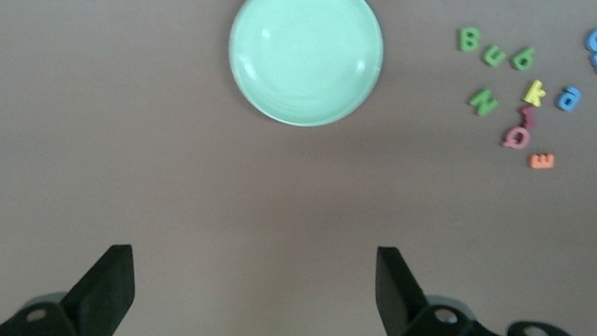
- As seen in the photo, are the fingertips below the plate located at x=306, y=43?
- Yes.
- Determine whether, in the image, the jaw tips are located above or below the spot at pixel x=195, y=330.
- Above.
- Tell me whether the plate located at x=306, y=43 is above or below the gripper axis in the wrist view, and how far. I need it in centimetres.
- Up 12.4 cm.
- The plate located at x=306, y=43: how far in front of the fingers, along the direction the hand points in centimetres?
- 41.4 cm.
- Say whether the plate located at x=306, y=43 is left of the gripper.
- No.
